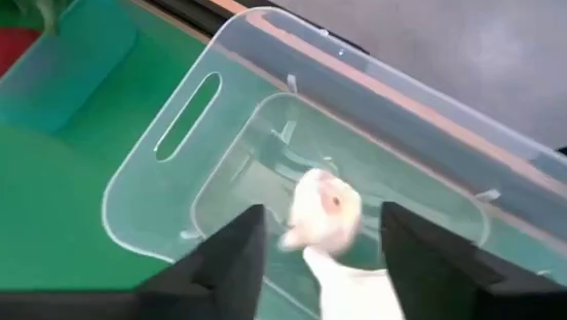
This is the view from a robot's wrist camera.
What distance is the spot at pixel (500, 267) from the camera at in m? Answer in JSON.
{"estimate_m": 0.062}
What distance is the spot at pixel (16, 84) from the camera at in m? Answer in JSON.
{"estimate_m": 0.219}
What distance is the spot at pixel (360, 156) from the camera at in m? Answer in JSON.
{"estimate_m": 0.233}
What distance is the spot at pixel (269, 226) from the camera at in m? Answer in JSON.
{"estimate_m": 0.229}
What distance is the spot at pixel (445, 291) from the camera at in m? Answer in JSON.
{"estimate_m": 0.067}
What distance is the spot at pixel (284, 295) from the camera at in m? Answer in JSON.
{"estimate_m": 0.218}
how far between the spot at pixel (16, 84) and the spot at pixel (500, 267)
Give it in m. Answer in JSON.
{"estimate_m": 0.277}
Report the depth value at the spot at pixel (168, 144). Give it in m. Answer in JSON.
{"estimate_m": 0.254}
